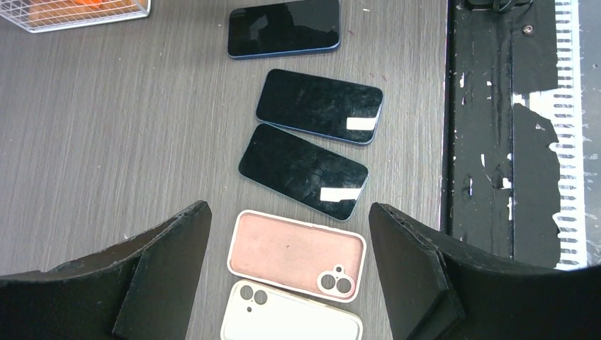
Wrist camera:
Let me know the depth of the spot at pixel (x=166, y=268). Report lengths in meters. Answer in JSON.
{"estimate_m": 0.096}
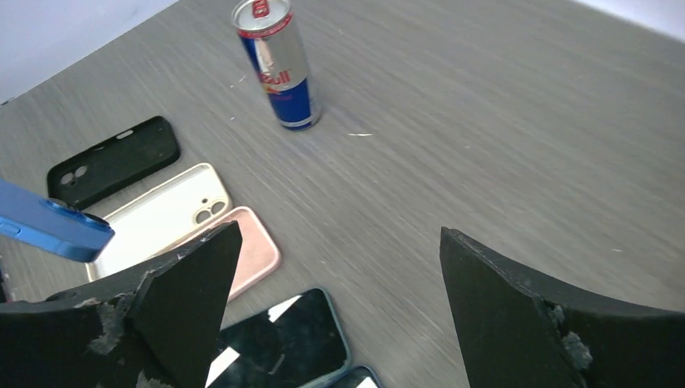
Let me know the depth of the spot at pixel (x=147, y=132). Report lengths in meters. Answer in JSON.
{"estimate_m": 0.439}
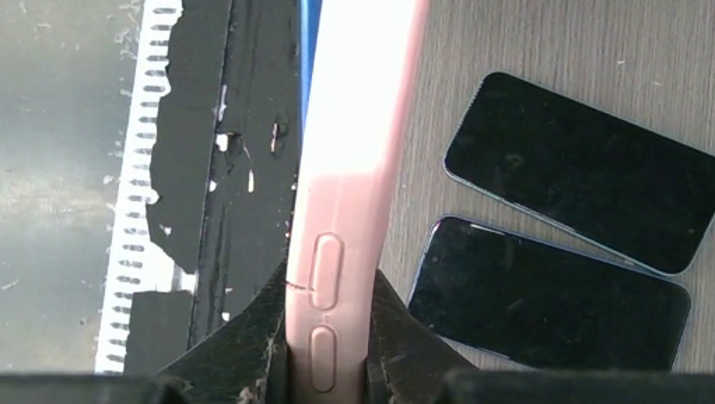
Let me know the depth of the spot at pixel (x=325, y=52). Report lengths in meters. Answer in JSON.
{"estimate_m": 0.075}
